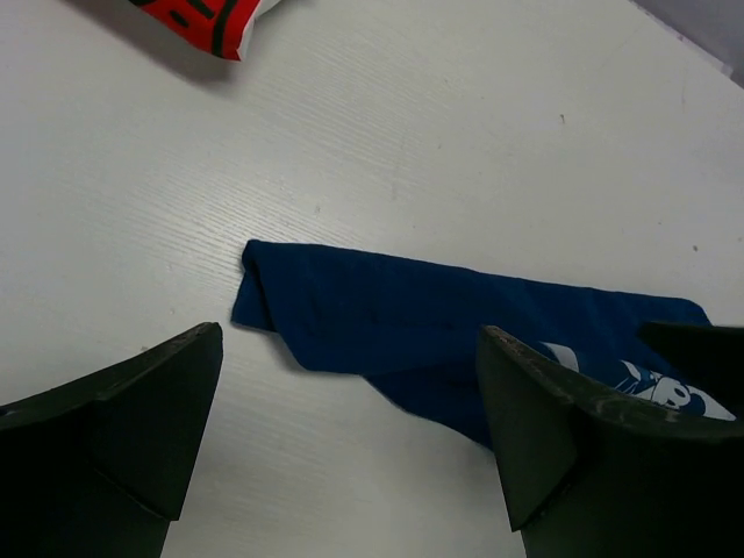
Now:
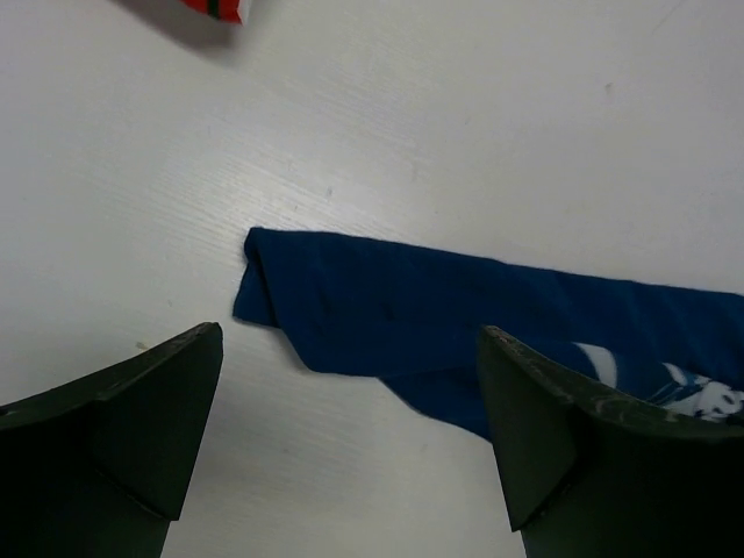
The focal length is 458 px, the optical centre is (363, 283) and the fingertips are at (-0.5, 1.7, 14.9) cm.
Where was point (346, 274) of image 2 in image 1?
[334, 282]
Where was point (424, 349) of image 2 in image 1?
[406, 348]
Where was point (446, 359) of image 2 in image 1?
[427, 358]
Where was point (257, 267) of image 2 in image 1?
[254, 277]
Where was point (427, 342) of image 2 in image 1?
[409, 342]
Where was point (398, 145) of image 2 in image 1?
[378, 168]
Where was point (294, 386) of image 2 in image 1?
[288, 386]
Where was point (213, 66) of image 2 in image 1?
[212, 98]
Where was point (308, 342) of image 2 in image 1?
[302, 343]
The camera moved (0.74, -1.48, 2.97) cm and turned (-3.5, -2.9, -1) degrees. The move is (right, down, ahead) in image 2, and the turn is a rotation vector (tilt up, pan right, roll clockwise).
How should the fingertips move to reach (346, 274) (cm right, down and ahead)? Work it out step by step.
In image 1: (334, 282)
Lens distortion: small
Corrected for the turn = (334, 282) rotated by (3.5, 2.9, 1) degrees = (357, 254)
Disparity in y = 254 - 274 = -20 px
Pixels from centre = 254 - 283 = -29 px
Depth = (focal length * move down - pixels from centre * move ahead) / disparity = (458 * (-1.48) - (-29) * 2.97) / (-20) = (-677.84 - (-86.13)) / (-20) = -591.71 / (-20) = 29.6 cm
Right of the camera = (x - centre x) * depth / focal length = (346 - 363) * 29.6 / 458 = -1.1 cm
Down from the camera = (y - centre y) * depth / focal length = (274 - 283) * 29.6 / 458 = -0.6 cm
From the fingertips = (right, down, depth) - fingertips = (-1.1, -0.6, 29.6) - (-0.5, 1.7, 14.9) = (-0.6, -2.3, 14.7) cm
Between the fingers? no
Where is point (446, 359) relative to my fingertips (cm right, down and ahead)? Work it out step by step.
In image 1: (427, 358)
Lens distortion: small
Corrected for the turn = (427, 358) rotated by (3.5, 2.9, 1) degrees = (449, 331)
Disparity in y = 331 - 359 = -28 px
Pixels from centre = 331 - 283 = 48 px
Depth = (focal length * move down - pixels from centre * move ahead) / disparity = (458 * (-1.48) - 48 * 2.97) / (-28) = (-677.84 - 142.56) / (-28) = -820.4 / (-28) = 29.3 cm
Right of the camera = (x - centre x) * depth / focal length = (446 - 363) * 29.3 / 458 = 5.3 cm
Down from the camera = (y - centre y) * depth / focal length = (359 - 283) * 29.3 / 458 = 4.9 cm
From the fingertips = (right, down, depth) - fingertips = (5.3, 4.9, 29.3) - (-0.5, 1.7, 14.9) = (5.8, 3.2, 14.4) cm
Between the fingers? no
